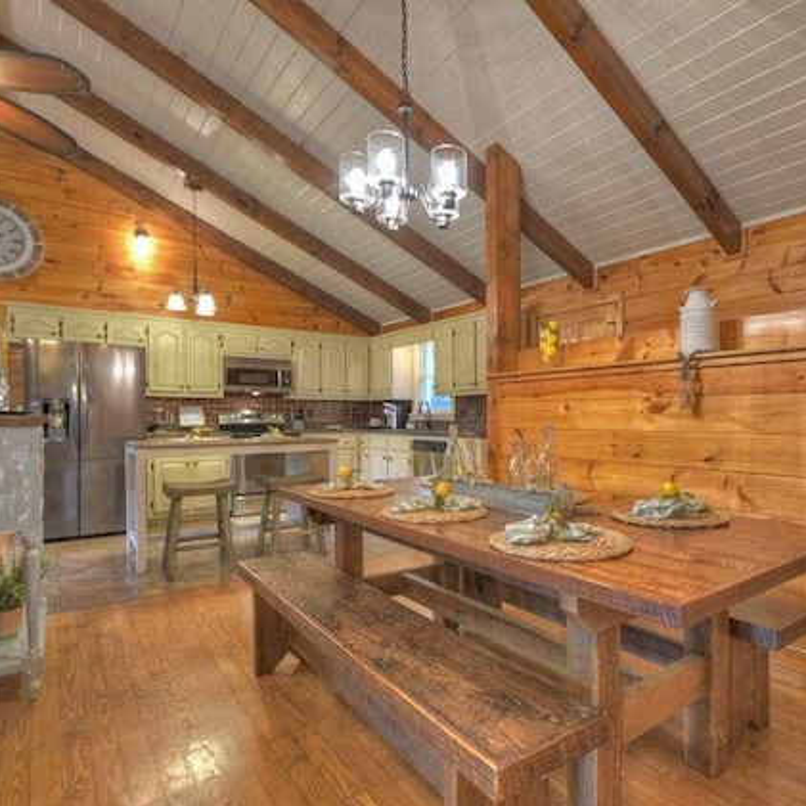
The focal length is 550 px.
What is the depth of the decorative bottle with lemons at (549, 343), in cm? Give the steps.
Opposite edges: (549, 319), (549, 363)
Physical span ≈ 27.4 cm
Span in the image = 363 − 319 = 44 px
Distance = focal length × physical span ÷ span in the image = 550 × 27.4 ÷ 44 = 342.5 cm
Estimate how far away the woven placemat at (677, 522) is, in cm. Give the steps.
Opposite edges: (613, 520), (729, 520)
Physical span ≈ 32.3 cm
Span in the image = 729 − 613 = 116 px
Distance = focal length × physical span ÷ span in the image = 550 × 32.3 ÷ 116 = 153.1 cm
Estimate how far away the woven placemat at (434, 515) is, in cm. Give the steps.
Opposite edges: (381, 514), (487, 512)
Physical span ≈ 31.6 cm
Span in the image = √((487 − 381)² + (514 − 512)²) = 106 px
Distance = focal length × physical span ÷ span in the image = 550 × 31.6 ÷ 106 = 164.0 cm
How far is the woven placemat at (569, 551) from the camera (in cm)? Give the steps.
Opposite edges: (492, 548), (632, 542)
Physical span ≈ 31.5 cm
Span in the image = √((632 − 492)² + (548 − 542)²) = 140 px
Distance = focal length × physical span ÷ span in the image = 550 × 31.5 ÷ 140 = 123.8 cm
